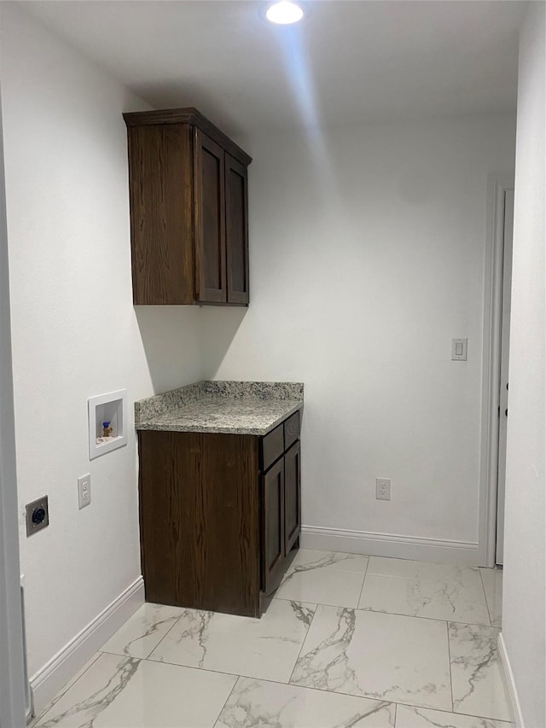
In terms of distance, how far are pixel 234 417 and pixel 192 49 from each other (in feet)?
5.30

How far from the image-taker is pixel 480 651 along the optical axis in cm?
240

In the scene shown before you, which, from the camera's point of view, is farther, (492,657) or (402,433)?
(402,433)

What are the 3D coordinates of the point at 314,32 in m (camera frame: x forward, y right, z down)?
(2.10, 0.15, -1.21)

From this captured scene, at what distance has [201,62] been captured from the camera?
92.5 inches

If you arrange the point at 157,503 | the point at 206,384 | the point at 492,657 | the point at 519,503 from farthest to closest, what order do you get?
1. the point at 206,384
2. the point at 157,503
3. the point at 492,657
4. the point at 519,503

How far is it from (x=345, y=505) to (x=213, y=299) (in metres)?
1.47

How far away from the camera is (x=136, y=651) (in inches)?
95.1

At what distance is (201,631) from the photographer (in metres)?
2.56

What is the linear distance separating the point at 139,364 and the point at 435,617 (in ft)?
6.01

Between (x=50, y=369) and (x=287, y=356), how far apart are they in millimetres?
1578

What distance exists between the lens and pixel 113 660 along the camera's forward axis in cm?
235

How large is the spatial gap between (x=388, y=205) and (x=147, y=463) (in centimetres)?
189

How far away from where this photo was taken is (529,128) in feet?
6.21

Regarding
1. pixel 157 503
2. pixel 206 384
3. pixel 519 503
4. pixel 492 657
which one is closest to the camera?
pixel 519 503

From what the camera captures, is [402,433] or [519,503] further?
[402,433]

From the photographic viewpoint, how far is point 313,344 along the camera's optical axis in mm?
3359

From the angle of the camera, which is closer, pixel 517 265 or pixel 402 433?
pixel 517 265

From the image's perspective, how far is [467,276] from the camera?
310 centimetres

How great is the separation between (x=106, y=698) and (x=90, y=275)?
5.32 ft

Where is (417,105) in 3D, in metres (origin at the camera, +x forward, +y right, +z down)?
(2.87, 0.72, -1.29)

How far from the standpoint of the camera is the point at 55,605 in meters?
2.16

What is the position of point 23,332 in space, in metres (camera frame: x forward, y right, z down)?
(1.97, -0.85, -0.11)
